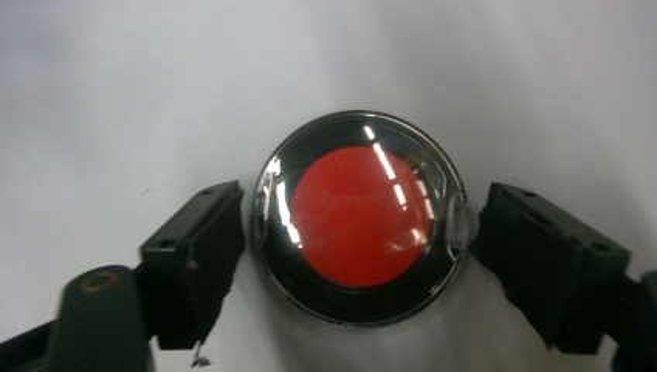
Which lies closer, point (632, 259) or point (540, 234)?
point (540, 234)

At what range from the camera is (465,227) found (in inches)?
3.76

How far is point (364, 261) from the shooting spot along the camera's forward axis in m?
0.095

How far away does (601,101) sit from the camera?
109 mm

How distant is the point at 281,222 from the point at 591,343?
0.075 metres

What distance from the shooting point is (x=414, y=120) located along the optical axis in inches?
4.29

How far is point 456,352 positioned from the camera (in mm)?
99

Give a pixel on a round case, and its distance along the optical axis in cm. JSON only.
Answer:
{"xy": [360, 222], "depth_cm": 9.6}

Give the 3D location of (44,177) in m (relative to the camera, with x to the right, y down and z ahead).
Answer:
(-0.092, -0.003, 0.108)

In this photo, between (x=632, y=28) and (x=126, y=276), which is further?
(x=632, y=28)

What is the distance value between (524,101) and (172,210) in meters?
0.118

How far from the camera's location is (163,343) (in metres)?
0.064

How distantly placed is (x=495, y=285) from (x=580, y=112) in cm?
6.3

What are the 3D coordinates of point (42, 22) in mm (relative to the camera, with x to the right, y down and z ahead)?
(-98, -56, 115)

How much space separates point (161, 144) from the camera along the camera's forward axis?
109mm

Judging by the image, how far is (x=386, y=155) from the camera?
0.099 metres

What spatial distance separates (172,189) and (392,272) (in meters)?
0.072

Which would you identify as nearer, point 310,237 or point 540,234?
point 540,234
